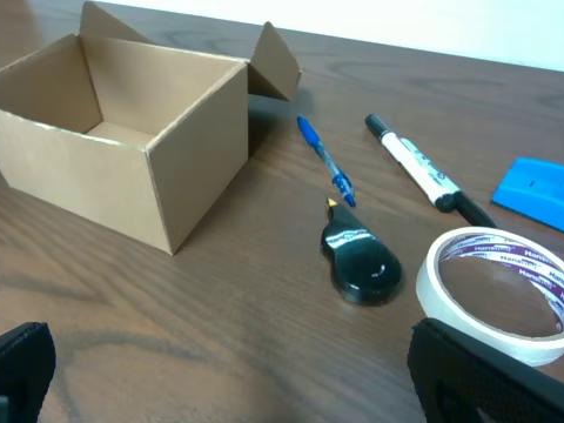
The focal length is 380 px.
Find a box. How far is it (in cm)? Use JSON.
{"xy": [108, 118], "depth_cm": 43.5}
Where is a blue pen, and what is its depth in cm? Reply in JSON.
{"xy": [341, 181], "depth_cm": 33.2}
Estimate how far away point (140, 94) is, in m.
0.388
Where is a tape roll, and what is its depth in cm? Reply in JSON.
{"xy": [497, 246], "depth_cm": 26.5}
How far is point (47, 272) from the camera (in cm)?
29.0
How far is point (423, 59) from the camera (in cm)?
51.5
